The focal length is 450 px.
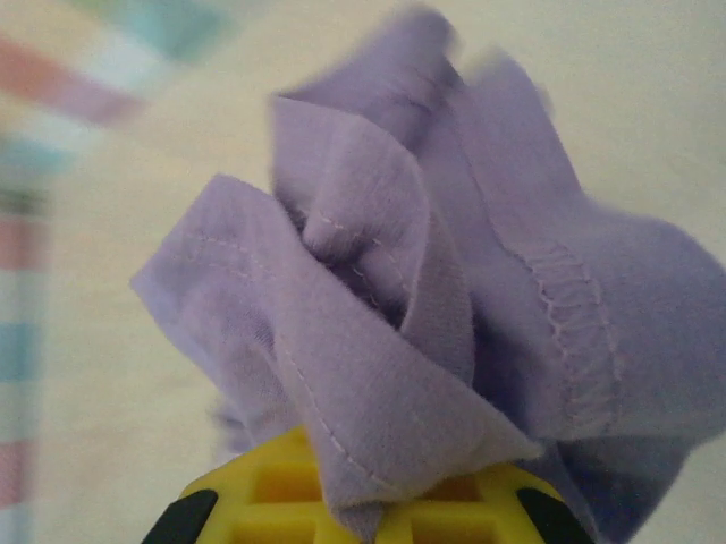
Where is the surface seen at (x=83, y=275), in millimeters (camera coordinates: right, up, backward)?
(-360, -3, -580)

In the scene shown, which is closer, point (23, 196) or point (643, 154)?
point (643, 154)

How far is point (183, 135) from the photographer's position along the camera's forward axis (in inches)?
18.96

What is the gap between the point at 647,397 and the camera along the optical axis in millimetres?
68

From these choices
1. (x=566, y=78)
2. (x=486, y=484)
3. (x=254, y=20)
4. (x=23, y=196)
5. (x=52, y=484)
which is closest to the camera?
(x=486, y=484)

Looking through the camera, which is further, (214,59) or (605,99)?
(214,59)

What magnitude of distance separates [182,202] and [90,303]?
0.213 meters

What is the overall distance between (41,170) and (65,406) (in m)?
0.362

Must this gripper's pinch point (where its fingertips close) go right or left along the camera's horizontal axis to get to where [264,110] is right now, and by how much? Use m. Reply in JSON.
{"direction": "left", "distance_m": 0.087}

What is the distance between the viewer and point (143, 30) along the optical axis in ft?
1.502

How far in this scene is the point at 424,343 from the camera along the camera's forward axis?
0.065 meters

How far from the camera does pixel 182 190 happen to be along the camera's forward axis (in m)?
0.469

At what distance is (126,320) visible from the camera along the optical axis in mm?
505

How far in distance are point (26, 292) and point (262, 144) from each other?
0.562 m

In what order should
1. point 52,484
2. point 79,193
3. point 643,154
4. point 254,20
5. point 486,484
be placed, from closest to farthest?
1. point 486,484
2. point 643,154
3. point 254,20
4. point 52,484
5. point 79,193

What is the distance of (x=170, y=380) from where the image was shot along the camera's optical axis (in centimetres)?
44.2

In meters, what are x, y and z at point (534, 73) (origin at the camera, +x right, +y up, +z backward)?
(0.107, 0.121, -0.267)

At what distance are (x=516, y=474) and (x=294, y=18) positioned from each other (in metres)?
0.431

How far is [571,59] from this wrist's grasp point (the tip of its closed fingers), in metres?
0.259

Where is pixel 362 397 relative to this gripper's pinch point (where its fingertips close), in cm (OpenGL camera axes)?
(-0.1, 1.9, 3.5)

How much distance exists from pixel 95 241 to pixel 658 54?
60.4 cm

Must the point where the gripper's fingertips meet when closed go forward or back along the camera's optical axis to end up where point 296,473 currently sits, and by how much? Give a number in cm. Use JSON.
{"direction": "back", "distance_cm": 2.2}

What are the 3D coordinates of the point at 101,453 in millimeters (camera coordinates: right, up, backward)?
(-292, -206, -503)

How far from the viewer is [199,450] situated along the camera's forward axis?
40.4cm

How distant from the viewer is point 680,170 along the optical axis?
0.220 metres

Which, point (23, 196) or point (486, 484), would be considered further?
point (23, 196)

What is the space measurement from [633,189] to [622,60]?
0.073 meters
